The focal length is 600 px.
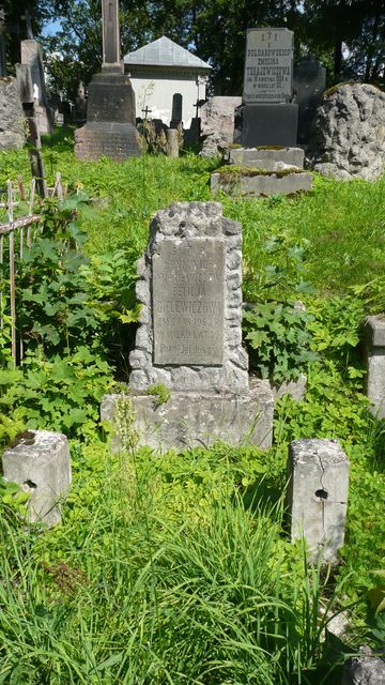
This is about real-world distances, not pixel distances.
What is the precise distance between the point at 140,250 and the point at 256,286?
969 millimetres

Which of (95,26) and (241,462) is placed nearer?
(241,462)

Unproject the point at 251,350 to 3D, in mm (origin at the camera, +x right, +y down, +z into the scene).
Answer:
(408, 55, 4125)

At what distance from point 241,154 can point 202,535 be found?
7460 millimetres

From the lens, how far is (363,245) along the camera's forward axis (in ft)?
19.1

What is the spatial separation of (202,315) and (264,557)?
1789 mm

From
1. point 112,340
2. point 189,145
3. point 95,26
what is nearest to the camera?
point 112,340

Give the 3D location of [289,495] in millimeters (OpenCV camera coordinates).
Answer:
(477, 752, 2963)

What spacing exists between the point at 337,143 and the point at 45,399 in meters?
7.34

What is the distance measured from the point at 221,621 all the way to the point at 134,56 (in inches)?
1424

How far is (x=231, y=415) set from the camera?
3.82 metres

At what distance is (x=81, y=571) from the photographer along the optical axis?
2.49 metres

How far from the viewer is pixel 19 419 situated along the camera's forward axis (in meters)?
3.42

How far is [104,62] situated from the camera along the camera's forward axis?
12.7m

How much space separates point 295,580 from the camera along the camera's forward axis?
2361mm

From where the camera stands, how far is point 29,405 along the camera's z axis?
11.7 ft

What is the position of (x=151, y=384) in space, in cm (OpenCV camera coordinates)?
(-27, 28, 392)

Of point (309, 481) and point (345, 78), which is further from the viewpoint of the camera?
point (345, 78)

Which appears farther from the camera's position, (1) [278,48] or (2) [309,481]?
(1) [278,48]

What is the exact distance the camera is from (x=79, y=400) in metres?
3.55

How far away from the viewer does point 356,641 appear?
219cm

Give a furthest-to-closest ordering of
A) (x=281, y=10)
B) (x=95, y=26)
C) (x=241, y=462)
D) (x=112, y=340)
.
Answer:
(x=95, y=26), (x=281, y=10), (x=112, y=340), (x=241, y=462)

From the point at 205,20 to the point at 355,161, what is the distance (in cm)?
2904
